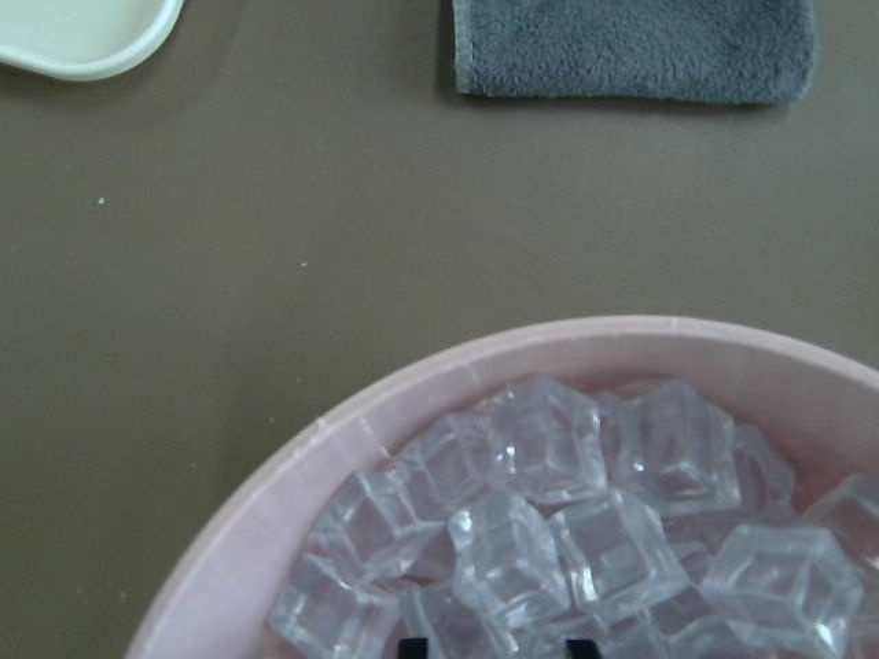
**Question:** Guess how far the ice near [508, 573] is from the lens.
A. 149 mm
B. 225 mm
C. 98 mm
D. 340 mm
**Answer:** A

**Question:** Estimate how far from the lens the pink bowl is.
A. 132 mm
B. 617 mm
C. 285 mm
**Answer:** A

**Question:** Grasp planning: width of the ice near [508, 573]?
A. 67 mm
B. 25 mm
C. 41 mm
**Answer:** B

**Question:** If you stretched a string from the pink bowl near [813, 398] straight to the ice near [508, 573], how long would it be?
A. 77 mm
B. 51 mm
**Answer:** A

